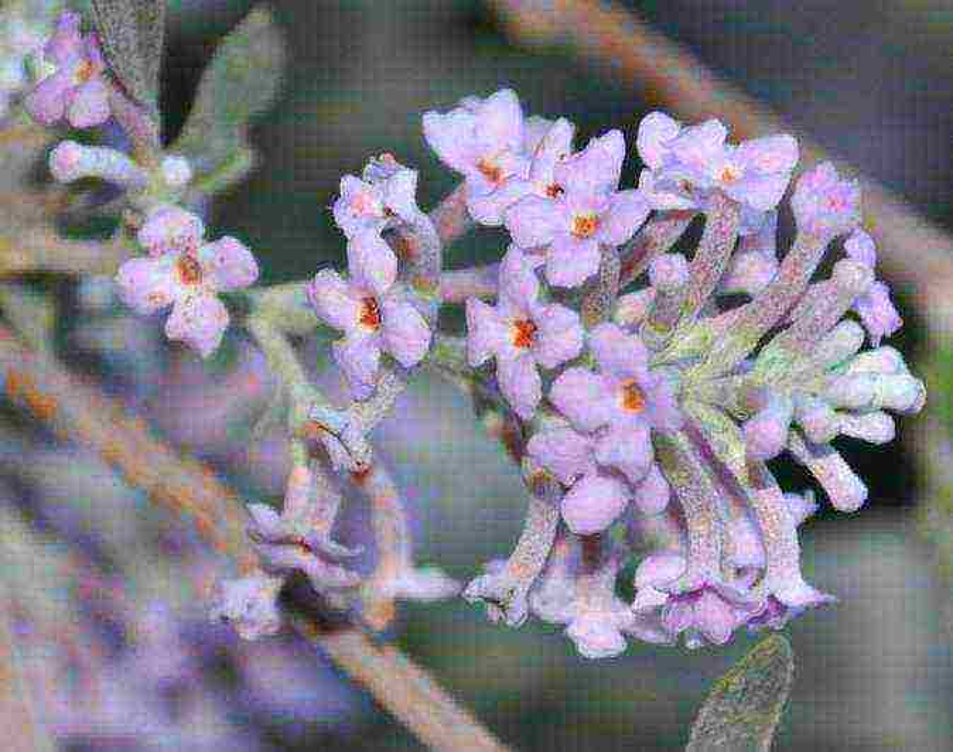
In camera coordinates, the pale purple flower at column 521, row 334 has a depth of 13.5 centimeters.
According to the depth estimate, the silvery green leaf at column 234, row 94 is 16.3 centimeters from the camera.
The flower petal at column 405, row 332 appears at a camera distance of 13.7 centimeters.
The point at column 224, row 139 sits 16.2 centimeters from the camera.
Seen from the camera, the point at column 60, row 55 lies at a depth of 15.3 centimeters.
